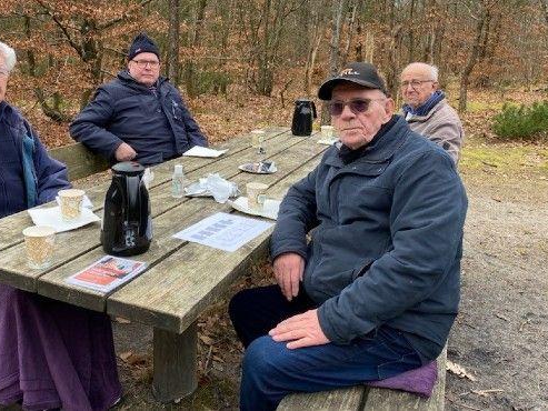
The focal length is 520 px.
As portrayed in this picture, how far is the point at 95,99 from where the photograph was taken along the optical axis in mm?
4248

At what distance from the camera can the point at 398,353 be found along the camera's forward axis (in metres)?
1.95

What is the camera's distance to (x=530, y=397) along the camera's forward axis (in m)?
3.14

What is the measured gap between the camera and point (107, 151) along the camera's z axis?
4.09 m

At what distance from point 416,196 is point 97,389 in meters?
1.77

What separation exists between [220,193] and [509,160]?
7.88 meters

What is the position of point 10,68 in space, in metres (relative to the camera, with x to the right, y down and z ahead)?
(-1.47, -0.77, 2.85)

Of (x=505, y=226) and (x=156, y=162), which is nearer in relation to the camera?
(x=156, y=162)

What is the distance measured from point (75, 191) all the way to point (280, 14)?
16346 millimetres

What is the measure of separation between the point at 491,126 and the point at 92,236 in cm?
1105

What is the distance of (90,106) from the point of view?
4.23m

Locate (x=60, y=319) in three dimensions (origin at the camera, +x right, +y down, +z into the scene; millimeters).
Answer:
(-951, 508, 2285)

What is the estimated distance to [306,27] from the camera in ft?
65.5

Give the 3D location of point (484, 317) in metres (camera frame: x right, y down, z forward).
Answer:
(1.57, 0.84, 4.05)

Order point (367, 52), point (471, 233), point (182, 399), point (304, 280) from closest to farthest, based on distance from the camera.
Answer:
1. point (304, 280)
2. point (182, 399)
3. point (471, 233)
4. point (367, 52)

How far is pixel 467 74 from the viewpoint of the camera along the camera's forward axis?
14064 mm

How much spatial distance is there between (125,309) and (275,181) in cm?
191

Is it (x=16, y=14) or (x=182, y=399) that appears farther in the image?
(x=16, y=14)

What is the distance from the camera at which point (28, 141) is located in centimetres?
290

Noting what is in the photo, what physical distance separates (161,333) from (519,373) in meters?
2.24

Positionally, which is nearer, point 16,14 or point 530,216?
point 530,216

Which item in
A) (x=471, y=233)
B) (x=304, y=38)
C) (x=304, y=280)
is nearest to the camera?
(x=304, y=280)

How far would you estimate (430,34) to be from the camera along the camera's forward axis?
1962 centimetres
